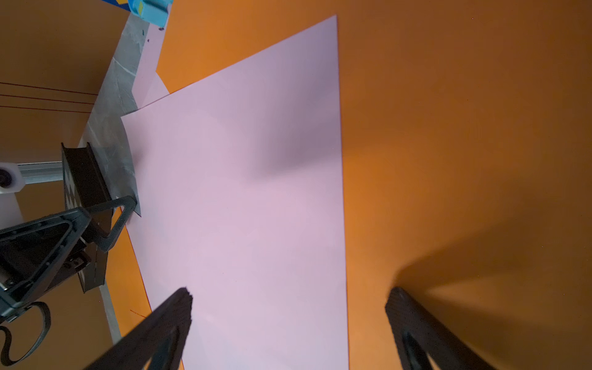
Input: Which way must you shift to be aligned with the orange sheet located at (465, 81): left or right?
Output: right
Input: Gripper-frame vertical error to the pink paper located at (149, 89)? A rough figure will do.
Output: up by 7 cm
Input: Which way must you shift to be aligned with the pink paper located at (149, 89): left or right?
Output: left
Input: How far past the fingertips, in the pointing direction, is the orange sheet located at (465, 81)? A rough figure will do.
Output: about 2 cm
